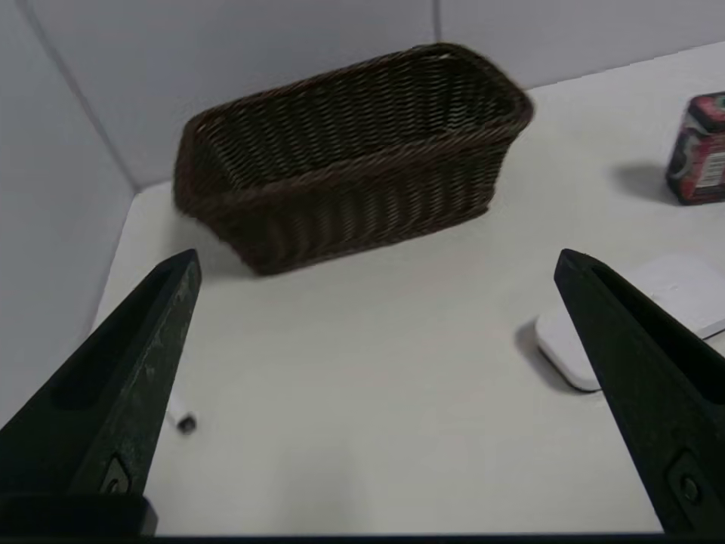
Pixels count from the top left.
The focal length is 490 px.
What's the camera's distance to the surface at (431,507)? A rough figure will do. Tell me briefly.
31 centimetres.
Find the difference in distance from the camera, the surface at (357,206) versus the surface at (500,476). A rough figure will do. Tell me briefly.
10 centimetres farther.
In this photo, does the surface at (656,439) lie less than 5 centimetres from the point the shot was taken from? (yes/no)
No.
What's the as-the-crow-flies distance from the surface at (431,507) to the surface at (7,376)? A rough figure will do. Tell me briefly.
Roughly 34 centimetres in a straight line.
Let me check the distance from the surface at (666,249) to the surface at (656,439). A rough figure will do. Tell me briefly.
My estimate is 37 centimetres.
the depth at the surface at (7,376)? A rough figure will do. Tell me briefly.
About 37 centimetres.
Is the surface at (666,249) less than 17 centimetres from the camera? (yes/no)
No.
